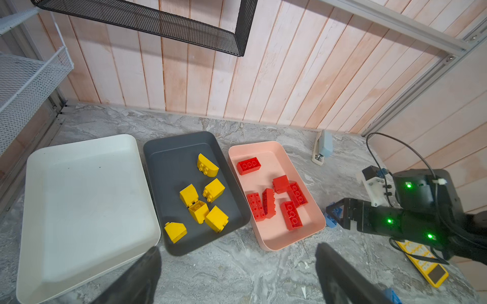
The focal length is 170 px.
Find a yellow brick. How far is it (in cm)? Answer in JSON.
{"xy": [213, 189], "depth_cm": 40.4}
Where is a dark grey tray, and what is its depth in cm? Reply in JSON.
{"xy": [171, 153], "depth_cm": 46.8}
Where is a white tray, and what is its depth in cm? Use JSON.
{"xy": [90, 225], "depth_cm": 32.8}
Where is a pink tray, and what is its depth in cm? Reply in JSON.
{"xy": [274, 236], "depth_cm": 41.0}
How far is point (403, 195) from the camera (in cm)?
30.9
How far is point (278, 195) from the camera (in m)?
0.480
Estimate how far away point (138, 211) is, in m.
0.362
